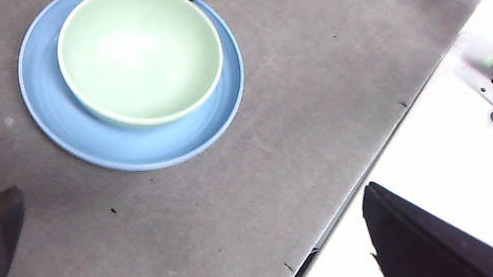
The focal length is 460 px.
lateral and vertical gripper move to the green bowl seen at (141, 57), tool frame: 55 millimeters left, 63 millimeters down
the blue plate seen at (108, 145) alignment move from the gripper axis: 80 millimeters left, 125 millimeters down
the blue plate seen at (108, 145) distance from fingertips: 307 millimeters
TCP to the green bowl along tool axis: 341 millimeters
